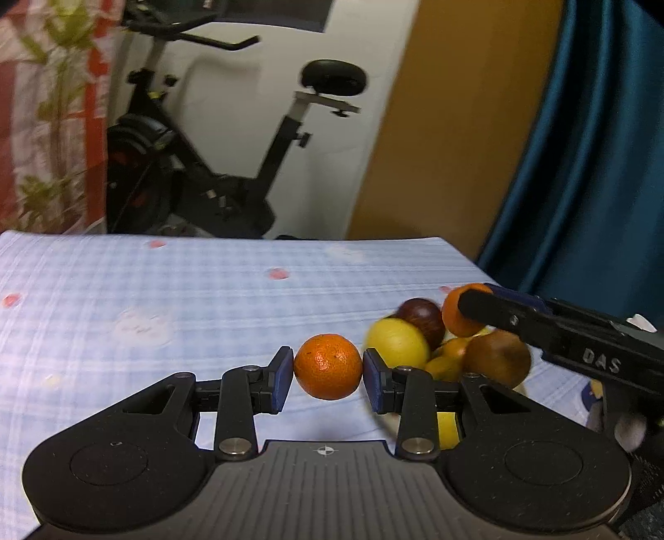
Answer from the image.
Q: Please report the distance between the lens and the exercise bike at [199, 175]. Report lengths in millimetres.
A: 761
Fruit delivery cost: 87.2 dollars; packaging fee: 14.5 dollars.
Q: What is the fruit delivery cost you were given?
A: 87.2 dollars
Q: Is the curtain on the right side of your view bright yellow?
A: No, the curtain on the right is blue.
Q: Depth reading at the yellow lemon at [396, 343], in millimetres?
A: 258
Q: From where the camera stands, is the brown-red fruit at [496, 357] or the spot at [330, 206] closer?
A: brown-red fruit at [496, 357]
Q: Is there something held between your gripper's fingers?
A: Yes, a round orange fruit is held between my gripper's fingers.
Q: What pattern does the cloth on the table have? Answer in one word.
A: Checked
